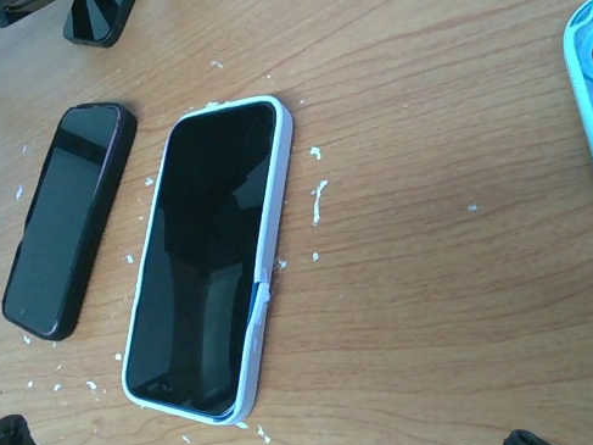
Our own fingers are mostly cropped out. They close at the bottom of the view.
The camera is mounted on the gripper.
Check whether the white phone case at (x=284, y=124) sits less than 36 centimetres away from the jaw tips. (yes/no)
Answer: yes
